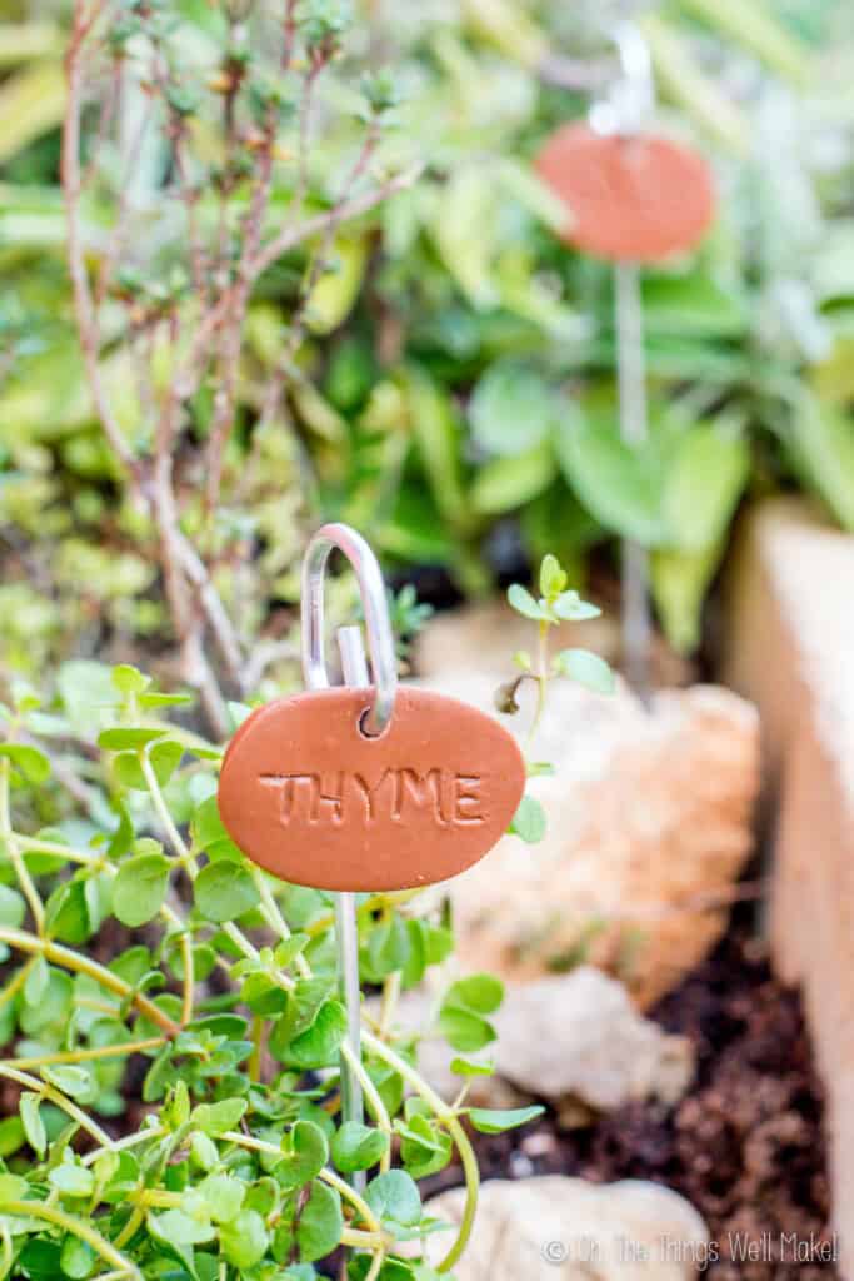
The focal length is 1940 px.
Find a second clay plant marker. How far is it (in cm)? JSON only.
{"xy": [629, 232], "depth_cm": 55.7}
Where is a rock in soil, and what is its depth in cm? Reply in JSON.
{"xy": [618, 840], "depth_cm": 49.2}
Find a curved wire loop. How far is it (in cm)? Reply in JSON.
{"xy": [370, 608], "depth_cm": 28.6}
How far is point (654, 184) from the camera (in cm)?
55.2
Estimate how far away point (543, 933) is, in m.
0.46
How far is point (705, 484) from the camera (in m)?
0.61
